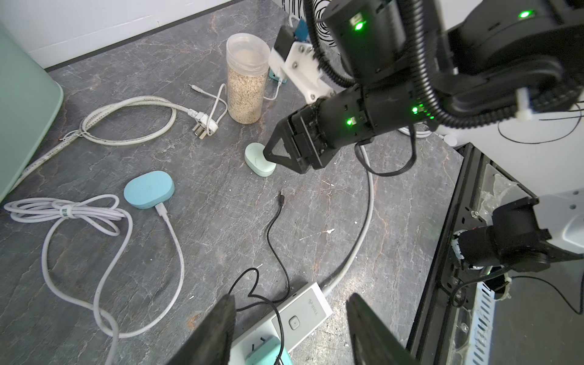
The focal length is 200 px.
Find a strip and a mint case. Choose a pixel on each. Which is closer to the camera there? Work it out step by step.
Strip: at (303, 313), depth ≈ 26.6 cm
Mint case: at (258, 163), depth ≈ 35.5 cm
Depths: 26.6 < 35.5
Closer to the camera: strip
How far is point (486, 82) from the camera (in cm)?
13.9
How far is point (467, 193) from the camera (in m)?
0.472
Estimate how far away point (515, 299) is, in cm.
39.2
